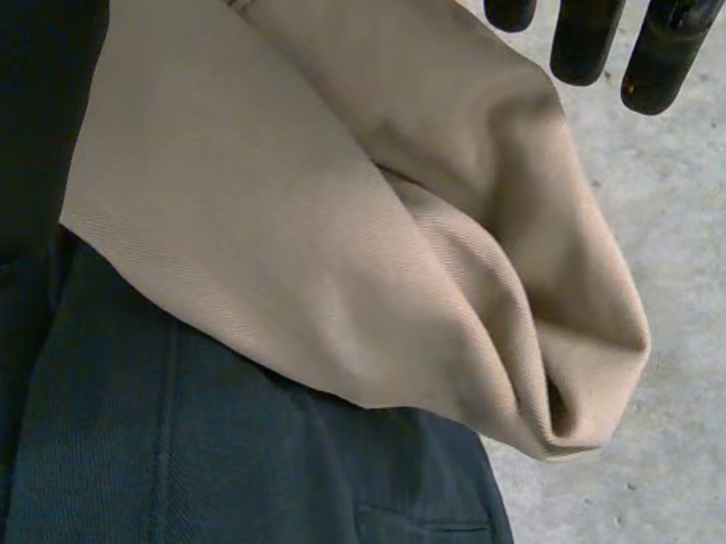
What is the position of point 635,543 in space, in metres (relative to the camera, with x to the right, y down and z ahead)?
(0.198, 0.197, 0.451)

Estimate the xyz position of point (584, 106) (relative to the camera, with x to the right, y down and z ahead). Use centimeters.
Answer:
(19.9, -14.9, 55.1)

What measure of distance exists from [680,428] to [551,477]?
10.3cm

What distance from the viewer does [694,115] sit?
509mm

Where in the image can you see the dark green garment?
(203,501)

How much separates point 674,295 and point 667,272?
0.020m

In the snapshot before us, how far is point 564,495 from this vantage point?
479 millimetres

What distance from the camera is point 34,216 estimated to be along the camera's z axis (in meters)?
0.082

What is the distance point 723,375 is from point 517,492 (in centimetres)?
17.8

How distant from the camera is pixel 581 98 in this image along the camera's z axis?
1.818ft

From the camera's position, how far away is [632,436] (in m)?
0.469

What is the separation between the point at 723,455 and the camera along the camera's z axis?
44.2 cm

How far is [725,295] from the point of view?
0.467 metres

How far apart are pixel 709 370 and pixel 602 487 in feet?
0.388

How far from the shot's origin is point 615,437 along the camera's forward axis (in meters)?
0.473
